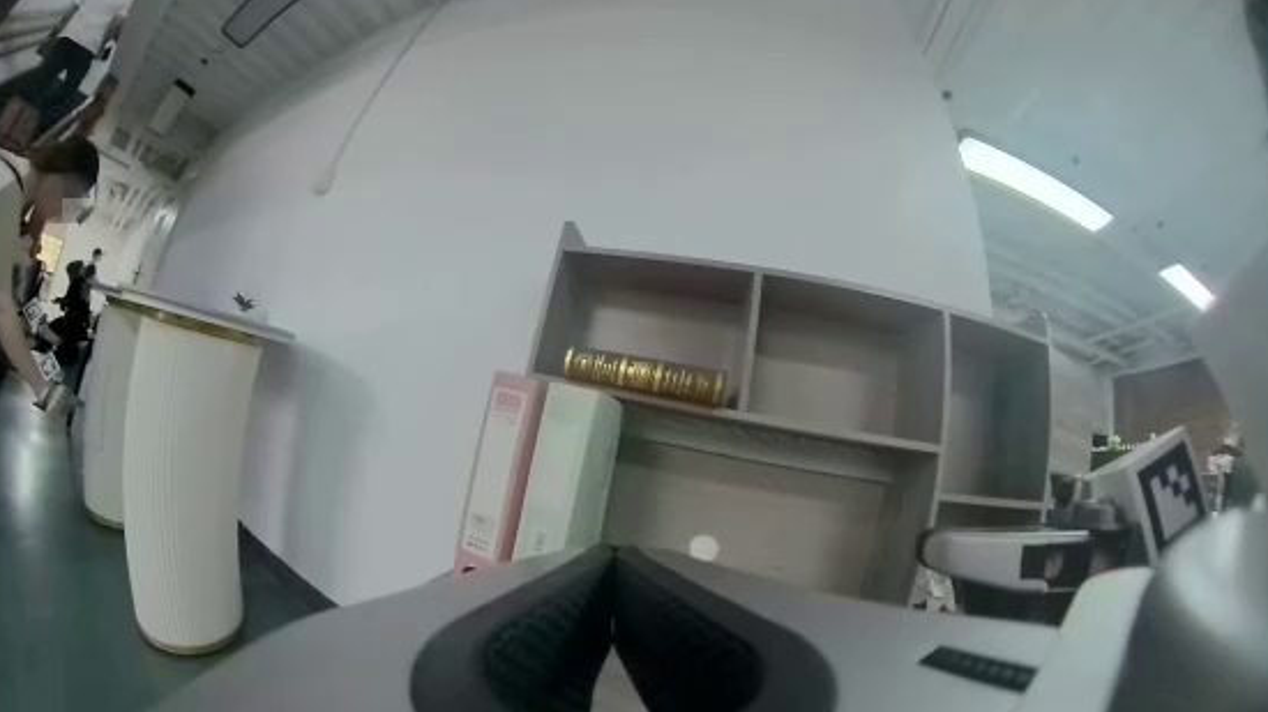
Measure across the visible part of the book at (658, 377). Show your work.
Actual size ≈ 21.8 cm
Endpoints: (563, 359), (724, 391)
Size in pixels = √((724 - 563)² + (391 - 359)²) = 164 px
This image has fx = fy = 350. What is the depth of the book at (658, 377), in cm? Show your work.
Depth = focal length · actual size / size in pixels = 350 · 21.8 / 164 = 46.5 cm
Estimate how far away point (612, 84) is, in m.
0.76
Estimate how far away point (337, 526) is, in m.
0.72
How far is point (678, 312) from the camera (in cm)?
61.7
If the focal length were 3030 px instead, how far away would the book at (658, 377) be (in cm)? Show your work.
Depth = focal length · actual size / size in pixels = 3030 · 21.8 / 164 = 402.8 cm
